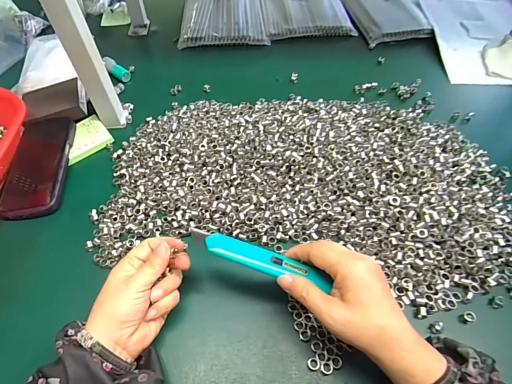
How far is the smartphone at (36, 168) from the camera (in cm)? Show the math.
Edge pixels: (47, 119), (25, 219)
Actual size across the view ~ 14.4 cm
Size in the image = sqrt((47 - 25)**2 + (219 - 119)**2) = 102 px
Focal length ~ 310 px
Depth = focal length * actual size / size in the image = 310 * 14.4 / 102 = 43.8 cm
